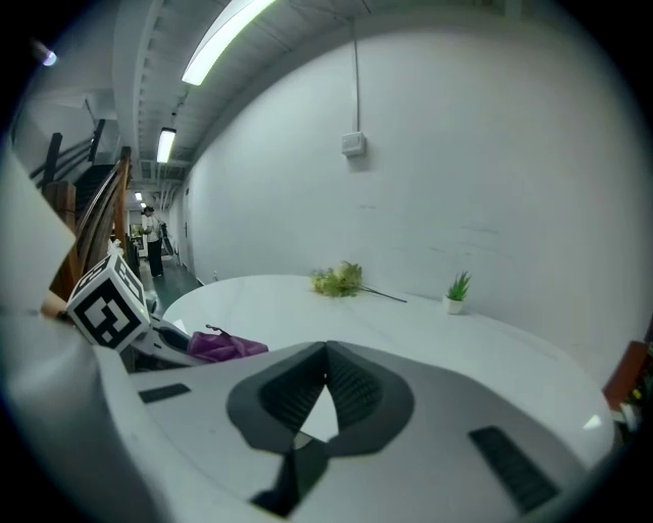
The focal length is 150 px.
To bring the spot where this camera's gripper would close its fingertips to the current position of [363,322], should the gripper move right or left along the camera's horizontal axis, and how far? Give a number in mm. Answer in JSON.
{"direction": "right", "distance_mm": 96}

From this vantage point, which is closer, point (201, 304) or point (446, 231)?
point (201, 304)

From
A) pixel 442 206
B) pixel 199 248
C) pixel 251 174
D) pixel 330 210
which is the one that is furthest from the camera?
pixel 199 248

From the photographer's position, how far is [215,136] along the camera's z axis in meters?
1.348

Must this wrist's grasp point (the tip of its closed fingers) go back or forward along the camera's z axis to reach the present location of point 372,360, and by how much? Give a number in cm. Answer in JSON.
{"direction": "back", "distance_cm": 2.8}

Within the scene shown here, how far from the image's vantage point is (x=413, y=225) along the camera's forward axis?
0.497m

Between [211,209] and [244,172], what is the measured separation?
2.716 ft

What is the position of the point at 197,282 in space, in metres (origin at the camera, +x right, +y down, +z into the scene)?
(-2.374, 0.341, 2.305)

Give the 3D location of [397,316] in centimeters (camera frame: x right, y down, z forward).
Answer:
(19.0, 14.4, 39.0)

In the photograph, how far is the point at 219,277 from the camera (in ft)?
5.032

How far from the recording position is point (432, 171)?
1.397 feet

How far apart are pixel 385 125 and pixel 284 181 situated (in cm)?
58.0

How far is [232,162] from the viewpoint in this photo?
1.121m

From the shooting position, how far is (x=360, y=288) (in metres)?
0.551

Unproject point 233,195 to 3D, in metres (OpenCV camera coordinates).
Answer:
(-0.815, -0.585, 1.141)

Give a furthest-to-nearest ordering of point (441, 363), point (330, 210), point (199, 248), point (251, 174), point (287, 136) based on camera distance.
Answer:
1. point (199, 248)
2. point (251, 174)
3. point (287, 136)
4. point (330, 210)
5. point (441, 363)

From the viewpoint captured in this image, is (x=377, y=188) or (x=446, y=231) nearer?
(x=446, y=231)

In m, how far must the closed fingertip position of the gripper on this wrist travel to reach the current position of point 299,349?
0.017

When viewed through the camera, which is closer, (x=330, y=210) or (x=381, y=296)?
(x=381, y=296)

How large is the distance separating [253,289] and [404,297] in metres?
0.540

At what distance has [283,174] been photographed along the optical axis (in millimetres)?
790

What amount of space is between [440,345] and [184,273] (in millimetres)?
4240

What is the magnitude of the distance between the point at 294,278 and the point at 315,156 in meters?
0.592

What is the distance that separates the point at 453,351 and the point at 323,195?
2.334 feet

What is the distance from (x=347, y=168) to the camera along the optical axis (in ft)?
1.938

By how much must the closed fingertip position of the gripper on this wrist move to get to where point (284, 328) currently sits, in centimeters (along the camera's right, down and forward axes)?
(-9.1, 9.2, 21.8)

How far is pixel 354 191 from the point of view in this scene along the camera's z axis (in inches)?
23.34
